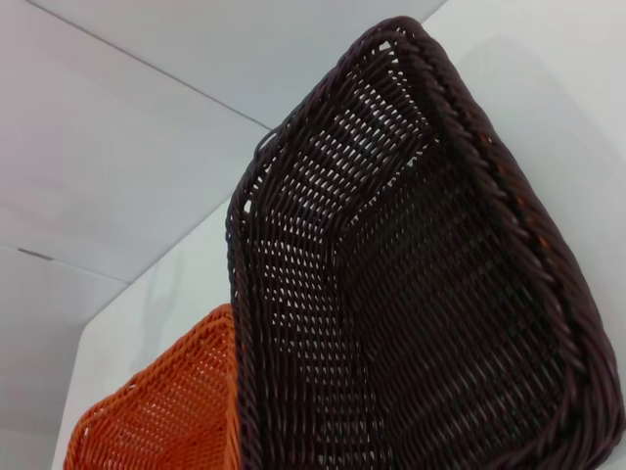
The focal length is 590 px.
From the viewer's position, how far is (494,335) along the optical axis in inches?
12.83

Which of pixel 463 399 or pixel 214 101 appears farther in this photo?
pixel 214 101

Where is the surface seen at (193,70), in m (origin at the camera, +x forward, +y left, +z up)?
(0.560, 0.118, 0.156)

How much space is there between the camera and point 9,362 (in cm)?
111.1

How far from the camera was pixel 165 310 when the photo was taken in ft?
2.451

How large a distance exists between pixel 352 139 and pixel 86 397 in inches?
25.27

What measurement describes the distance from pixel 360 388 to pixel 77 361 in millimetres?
712

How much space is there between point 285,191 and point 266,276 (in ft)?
0.224

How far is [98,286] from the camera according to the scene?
2.934 ft

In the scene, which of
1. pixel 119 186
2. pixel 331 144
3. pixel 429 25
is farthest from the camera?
pixel 119 186

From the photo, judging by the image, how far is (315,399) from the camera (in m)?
0.363

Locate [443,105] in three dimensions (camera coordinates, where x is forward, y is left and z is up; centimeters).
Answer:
(30.9, -6.4, 6.8)

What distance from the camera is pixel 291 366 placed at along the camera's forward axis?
37.3cm

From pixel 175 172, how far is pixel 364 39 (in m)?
0.367

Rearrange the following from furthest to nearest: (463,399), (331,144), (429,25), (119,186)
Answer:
(119,186)
(429,25)
(331,144)
(463,399)

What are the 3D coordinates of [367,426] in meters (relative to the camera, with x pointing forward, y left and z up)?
(0.367, -0.030, -0.117)

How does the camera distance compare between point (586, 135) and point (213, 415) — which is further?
point (213, 415)

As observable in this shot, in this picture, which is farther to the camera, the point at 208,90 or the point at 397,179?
the point at 208,90

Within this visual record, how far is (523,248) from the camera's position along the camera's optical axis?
24.4 cm

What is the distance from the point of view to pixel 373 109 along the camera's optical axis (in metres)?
0.404

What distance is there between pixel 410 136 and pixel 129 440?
0.391m

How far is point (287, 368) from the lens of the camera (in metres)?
0.370

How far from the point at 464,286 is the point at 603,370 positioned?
0.468 feet
